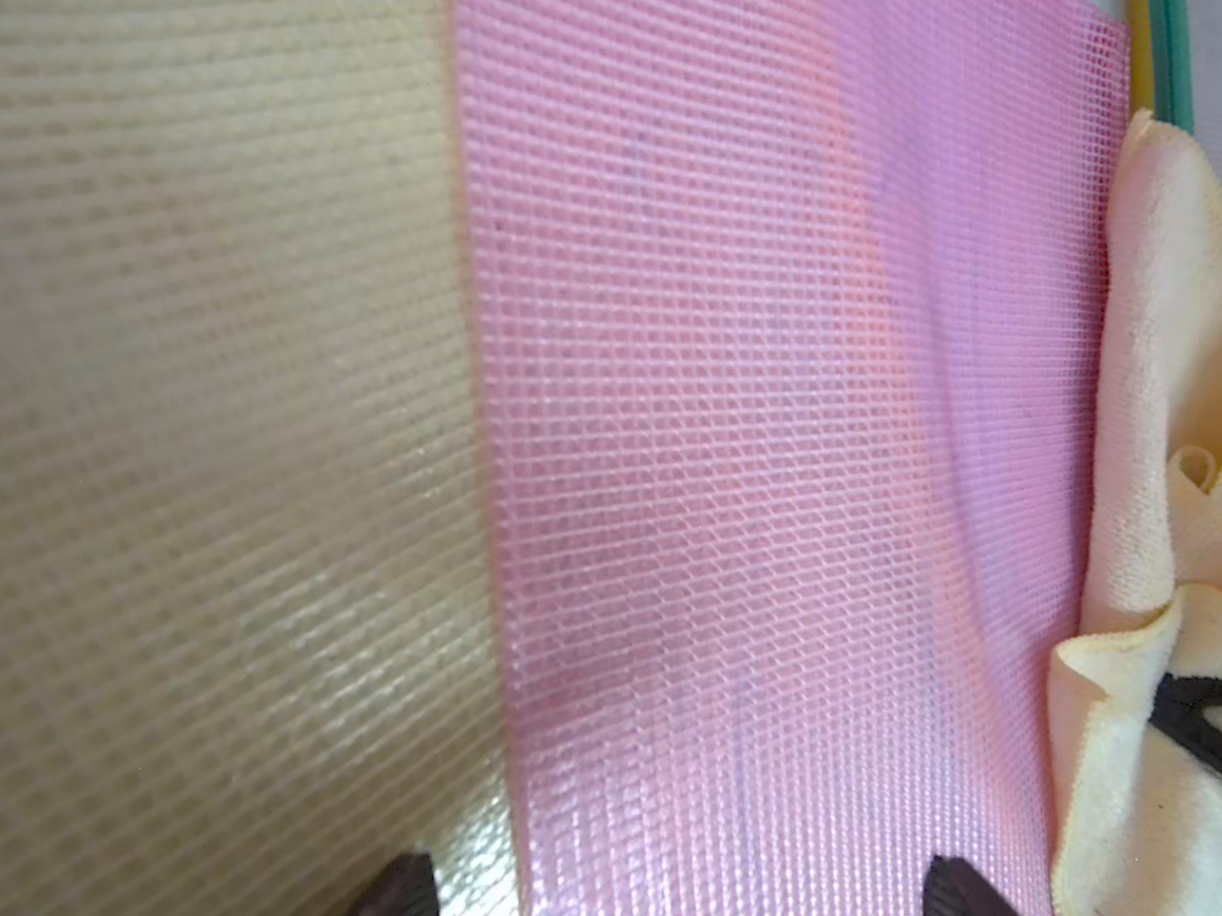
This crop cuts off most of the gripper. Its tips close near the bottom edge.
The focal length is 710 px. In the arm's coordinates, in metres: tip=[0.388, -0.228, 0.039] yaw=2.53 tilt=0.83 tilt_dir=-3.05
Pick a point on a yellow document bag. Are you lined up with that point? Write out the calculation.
Yellow document bag: pixel (40, 368)
Going straight down, the gripper lands at: (577, 842)
Offset right in the image ≈ -0.065 m
Offset up in the image ≈ 0.063 m
Image right, in the arm's axes = (cos(yaw), sin(yaw)) = (cos(2.53), sin(2.53)) = (-0.819, 0.574)
Image up, in the arm's axes = (-sin(yaw), cos(yaw)) = (-0.574, -0.819)
Move = offset right × image right + offset up × image up = -0.065 × (-0.819, 0.574) + 0.063 × (-0.574, -0.819) = (0.017, -0.089) m
Target = tip + move = (0.388, -0.228) + (0.017, -0.089) = (0.405, -0.317) m
Length of the move = √(0.017² + (-0.089)²) = 0.091 m
Lined up (within 0.02 m)? 0.091 ≥ 0.02, so no
